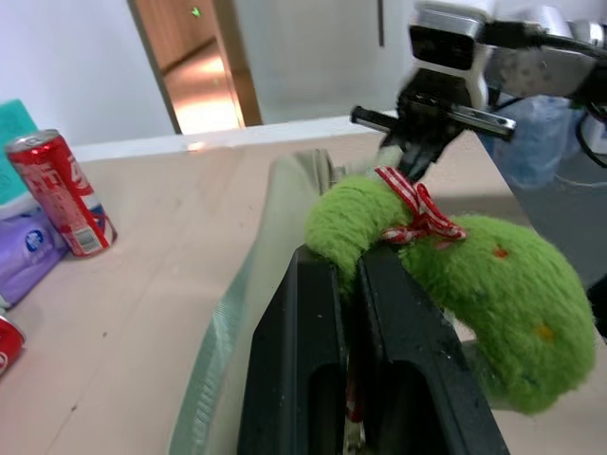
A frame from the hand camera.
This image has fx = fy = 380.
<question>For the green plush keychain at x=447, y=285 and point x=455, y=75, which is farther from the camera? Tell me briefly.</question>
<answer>I think point x=455, y=75.</answer>
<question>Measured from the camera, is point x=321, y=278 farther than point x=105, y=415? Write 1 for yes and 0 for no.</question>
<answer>0</answer>
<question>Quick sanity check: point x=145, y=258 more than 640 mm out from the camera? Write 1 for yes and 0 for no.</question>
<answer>0</answer>
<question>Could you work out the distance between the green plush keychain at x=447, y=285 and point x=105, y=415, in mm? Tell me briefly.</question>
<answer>Estimated: 286 mm.</answer>
